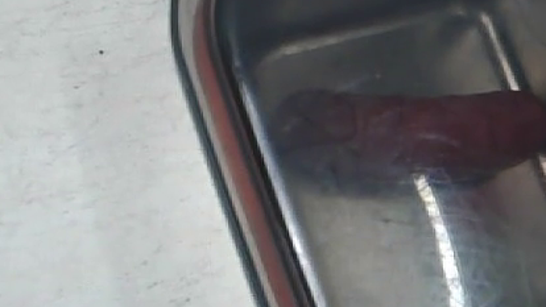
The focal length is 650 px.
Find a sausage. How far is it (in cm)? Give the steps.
Position in the image: (358, 137)
Opposite edges: (410, 98), (410, 174)
Size in pixels = 174 - 98 = 76 px
Physical size: about 2.4 cm
Distance from the camera = focal length * physical size / size in pixels = 650 * 2.4 / 76 = 20.5 cm
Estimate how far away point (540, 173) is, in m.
0.233
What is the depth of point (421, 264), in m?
0.217
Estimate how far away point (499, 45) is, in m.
0.239
